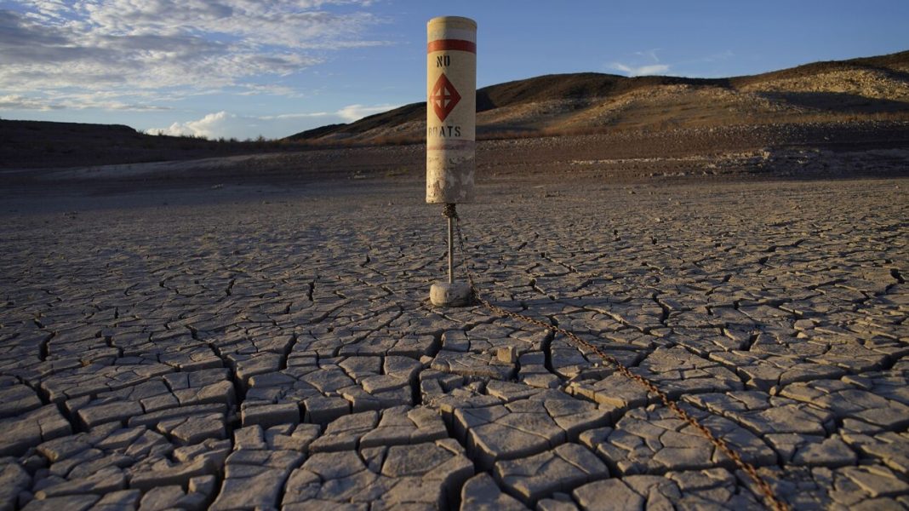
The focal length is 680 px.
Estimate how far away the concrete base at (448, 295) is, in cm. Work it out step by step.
Edges: (429, 294), (472, 294)
Physical size ≈ 32.2 cm
Size in pixels = 472 − 429 = 43 px
Distance from the camera = focal length × physical size / size in pixels = 680 × 32.2 / 43 = 509.2 cm
